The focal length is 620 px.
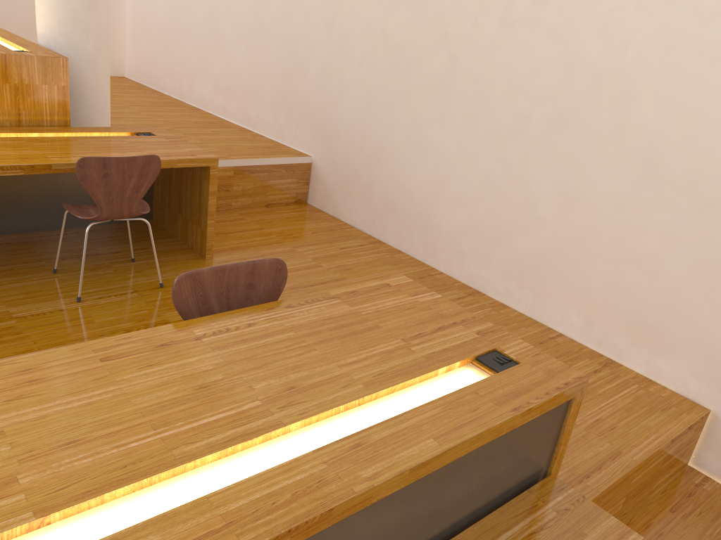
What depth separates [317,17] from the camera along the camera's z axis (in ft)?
14.9

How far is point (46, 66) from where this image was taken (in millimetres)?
3414

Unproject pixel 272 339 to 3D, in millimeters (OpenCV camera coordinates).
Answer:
(-235, 186, 1674)

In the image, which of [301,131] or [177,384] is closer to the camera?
[177,384]

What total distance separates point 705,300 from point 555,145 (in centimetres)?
105

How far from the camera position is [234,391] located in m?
1.43

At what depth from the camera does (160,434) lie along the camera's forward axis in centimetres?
126

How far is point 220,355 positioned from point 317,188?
11.1 ft

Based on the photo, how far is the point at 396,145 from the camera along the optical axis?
4.13 meters

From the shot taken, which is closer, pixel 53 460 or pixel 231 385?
pixel 53 460

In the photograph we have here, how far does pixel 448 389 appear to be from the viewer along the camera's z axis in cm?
161

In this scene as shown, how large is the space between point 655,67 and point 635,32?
19 cm

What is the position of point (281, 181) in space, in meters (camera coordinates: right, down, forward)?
(-0.59, -0.67, 4.72)

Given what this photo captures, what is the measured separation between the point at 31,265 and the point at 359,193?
2.17 metres

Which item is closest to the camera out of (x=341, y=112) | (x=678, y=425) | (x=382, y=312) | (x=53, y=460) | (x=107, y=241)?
(x=53, y=460)

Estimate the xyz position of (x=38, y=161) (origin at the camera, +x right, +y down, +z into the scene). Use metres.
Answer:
(-1.48, -0.50, 2.87)

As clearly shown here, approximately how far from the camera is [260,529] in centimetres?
107

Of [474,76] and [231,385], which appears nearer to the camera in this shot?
[231,385]

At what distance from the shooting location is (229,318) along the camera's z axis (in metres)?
1.75

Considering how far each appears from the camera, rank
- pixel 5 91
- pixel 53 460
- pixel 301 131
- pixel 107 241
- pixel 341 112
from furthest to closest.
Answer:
pixel 301 131
pixel 341 112
pixel 107 241
pixel 5 91
pixel 53 460

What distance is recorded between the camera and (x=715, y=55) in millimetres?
2638

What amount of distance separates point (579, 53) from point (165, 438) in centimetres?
275

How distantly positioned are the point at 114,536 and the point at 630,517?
2.25m
